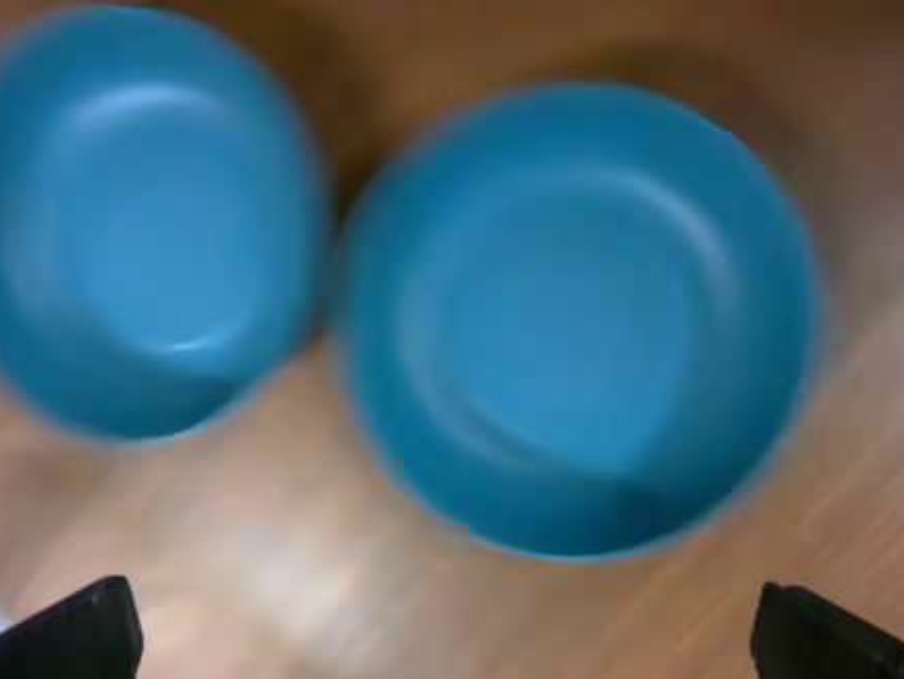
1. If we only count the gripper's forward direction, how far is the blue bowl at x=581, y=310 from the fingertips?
23.6 centimeters
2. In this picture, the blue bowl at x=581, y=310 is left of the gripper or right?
right
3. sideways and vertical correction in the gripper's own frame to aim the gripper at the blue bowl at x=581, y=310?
right 5.6 centimeters; down 3.9 centimeters
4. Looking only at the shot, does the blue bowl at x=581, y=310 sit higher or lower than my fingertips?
higher
